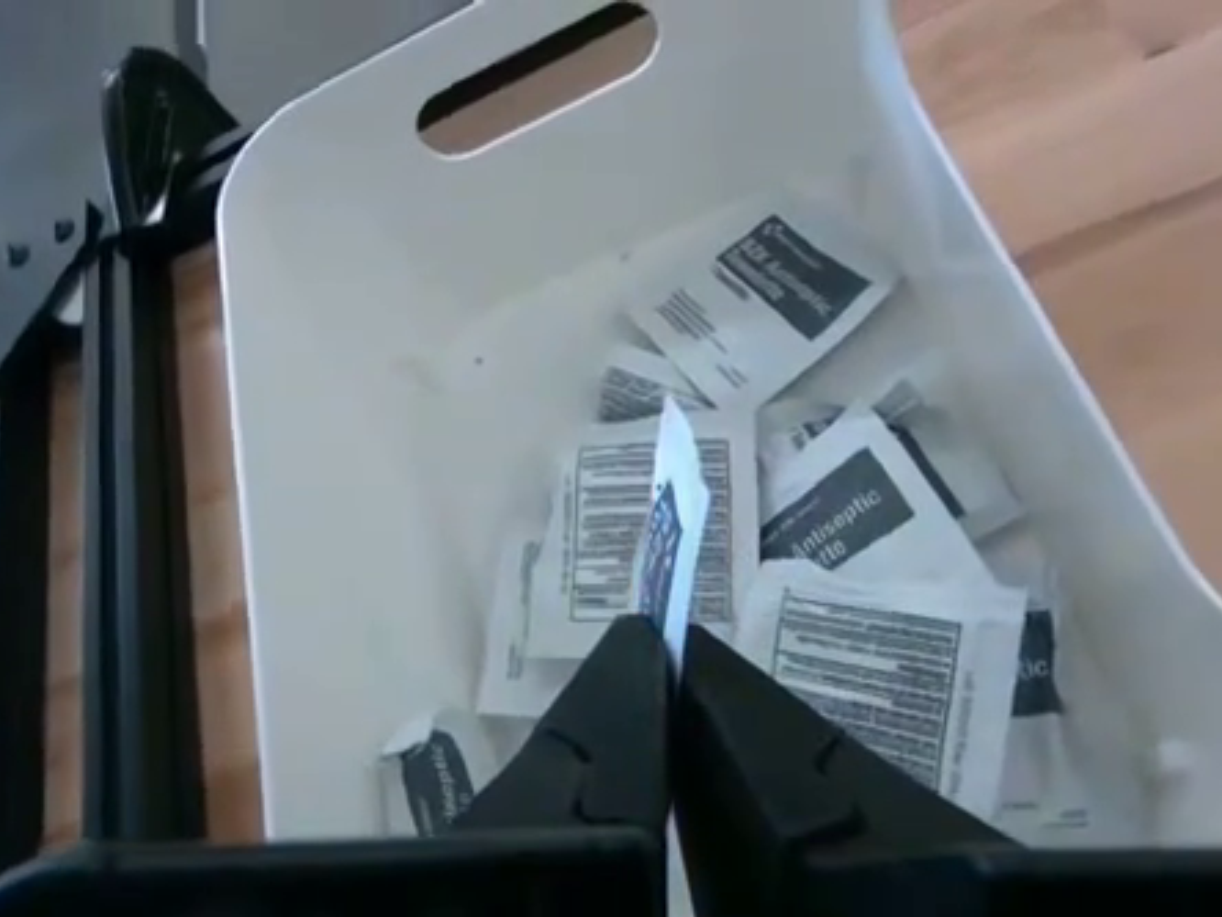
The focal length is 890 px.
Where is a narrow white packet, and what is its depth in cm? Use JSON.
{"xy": [744, 315], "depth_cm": 21.6}
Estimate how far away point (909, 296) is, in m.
0.201
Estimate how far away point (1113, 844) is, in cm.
15.6
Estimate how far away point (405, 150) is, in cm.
19.9
